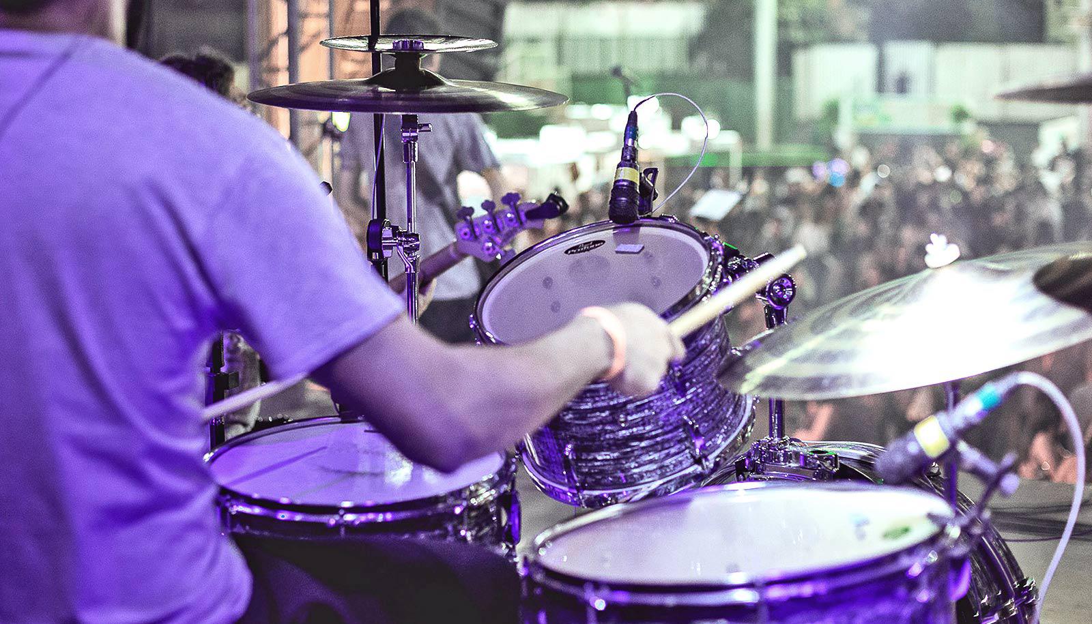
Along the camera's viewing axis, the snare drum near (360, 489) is 179 cm out.
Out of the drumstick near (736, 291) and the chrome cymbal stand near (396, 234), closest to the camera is the drumstick.
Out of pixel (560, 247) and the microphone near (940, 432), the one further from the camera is pixel (560, 247).
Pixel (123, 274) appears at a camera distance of 123 cm.
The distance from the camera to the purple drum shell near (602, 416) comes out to 193 cm.
